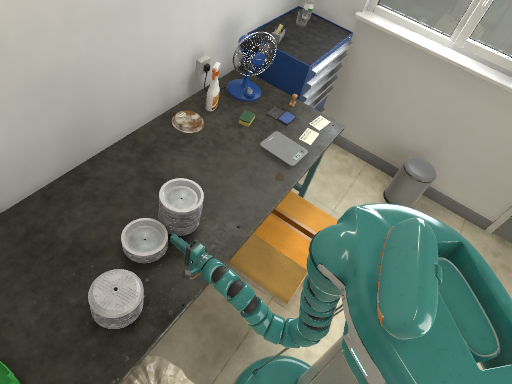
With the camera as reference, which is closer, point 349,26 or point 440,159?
point 349,26

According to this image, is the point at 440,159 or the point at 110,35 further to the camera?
the point at 440,159

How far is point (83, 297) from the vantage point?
1.319 metres

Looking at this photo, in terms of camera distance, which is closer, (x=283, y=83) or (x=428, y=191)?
(x=283, y=83)

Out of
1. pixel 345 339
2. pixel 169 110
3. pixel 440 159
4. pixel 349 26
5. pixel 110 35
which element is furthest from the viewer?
pixel 440 159

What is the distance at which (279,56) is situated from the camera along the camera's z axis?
230.9 centimetres

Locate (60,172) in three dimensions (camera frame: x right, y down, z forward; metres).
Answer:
(-0.858, -0.086, 1.662)

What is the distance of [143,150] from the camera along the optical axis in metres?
1.823

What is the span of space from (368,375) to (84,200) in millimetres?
1274

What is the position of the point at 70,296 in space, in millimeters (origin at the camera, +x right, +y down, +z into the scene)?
(-643, 362, 1312)

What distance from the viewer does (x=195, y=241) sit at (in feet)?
4.201

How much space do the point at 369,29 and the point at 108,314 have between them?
2474 mm

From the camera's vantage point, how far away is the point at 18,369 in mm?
1143

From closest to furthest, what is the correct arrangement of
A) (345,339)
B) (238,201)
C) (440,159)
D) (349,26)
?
(345,339) → (238,201) → (349,26) → (440,159)

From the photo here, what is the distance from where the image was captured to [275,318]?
1.315 meters

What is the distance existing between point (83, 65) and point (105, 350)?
1.037m

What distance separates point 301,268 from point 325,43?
4.854 ft

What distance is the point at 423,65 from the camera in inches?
102.63

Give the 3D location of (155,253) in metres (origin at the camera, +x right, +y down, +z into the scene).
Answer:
(-0.376, 0.230, 1.416)

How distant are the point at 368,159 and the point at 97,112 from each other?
91.31 inches

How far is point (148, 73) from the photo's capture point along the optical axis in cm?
179.8

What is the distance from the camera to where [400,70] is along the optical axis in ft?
8.893

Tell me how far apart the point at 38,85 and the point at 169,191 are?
1.927 feet
